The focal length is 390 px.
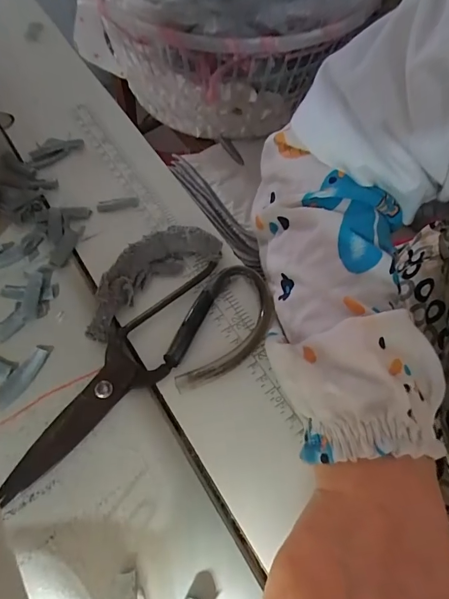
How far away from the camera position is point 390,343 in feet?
0.678

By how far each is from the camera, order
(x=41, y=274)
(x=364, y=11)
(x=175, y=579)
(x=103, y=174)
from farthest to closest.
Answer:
(x=364, y=11) → (x=103, y=174) → (x=41, y=274) → (x=175, y=579)

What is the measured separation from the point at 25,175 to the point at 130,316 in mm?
152

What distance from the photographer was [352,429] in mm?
199

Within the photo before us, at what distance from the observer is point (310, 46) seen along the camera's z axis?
56.2 cm

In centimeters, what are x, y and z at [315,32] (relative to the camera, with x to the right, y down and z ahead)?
(12.6, -36.9, 54.2)

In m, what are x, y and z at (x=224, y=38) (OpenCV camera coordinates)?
(0.000, -0.342, 0.513)

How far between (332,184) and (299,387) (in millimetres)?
128

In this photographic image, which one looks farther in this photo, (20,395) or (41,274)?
(41,274)

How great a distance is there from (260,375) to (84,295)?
13.2 cm

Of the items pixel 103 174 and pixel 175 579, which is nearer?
pixel 175 579

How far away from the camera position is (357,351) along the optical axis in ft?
0.655

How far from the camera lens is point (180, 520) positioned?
0.701 feet

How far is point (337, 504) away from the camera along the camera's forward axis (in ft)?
0.607

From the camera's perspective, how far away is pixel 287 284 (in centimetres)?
25.4

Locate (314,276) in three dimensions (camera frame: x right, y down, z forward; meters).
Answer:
(0.054, -0.014, 0.236)

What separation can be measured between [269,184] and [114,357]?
0.534 ft

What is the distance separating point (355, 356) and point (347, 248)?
0.070 metres

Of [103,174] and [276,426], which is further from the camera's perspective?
[103,174]

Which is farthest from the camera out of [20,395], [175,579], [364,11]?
[364,11]

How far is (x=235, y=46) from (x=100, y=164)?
0.325 m

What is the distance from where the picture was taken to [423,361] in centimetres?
21.1

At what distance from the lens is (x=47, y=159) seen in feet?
1.051
